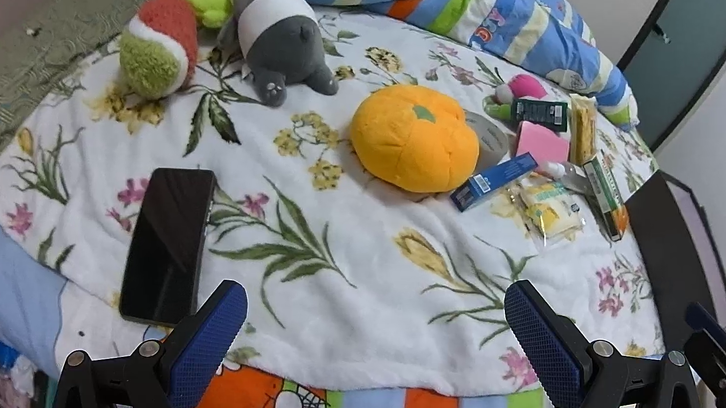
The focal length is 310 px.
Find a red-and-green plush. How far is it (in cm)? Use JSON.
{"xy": [159, 51], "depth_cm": 26.4}
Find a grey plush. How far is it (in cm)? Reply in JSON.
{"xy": [279, 36], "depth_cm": 35.1}
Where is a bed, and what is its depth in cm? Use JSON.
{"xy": [359, 332], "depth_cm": 23.7}
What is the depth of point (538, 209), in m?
0.37
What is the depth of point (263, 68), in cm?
37.1
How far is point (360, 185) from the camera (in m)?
0.33
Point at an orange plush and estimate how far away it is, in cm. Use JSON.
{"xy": [414, 139], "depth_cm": 29.2}
